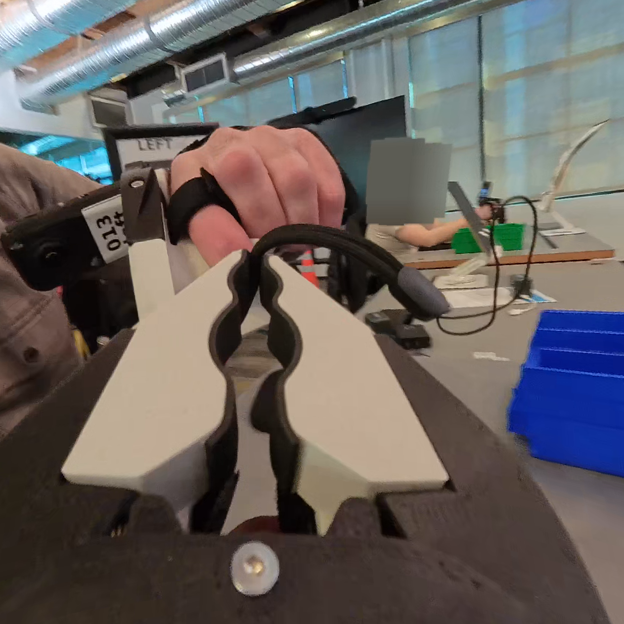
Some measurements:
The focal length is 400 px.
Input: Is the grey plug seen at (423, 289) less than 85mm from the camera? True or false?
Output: false
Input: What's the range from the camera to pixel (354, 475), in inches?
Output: Somewhere near 2.7in.
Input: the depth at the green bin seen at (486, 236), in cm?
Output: I'd estimate 143.6cm.
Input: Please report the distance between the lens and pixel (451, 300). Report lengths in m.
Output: Roughly 1.313m from the viewpoint.
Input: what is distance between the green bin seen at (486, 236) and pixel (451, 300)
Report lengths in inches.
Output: Approximately 11.6in.
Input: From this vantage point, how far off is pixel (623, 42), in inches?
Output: Depth: 162.6in.
